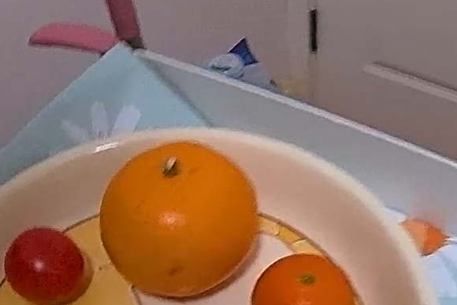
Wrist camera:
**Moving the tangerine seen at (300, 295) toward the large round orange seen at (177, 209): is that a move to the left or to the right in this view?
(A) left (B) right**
A

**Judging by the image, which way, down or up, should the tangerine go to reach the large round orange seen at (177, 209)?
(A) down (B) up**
B

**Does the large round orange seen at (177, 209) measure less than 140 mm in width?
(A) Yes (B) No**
A

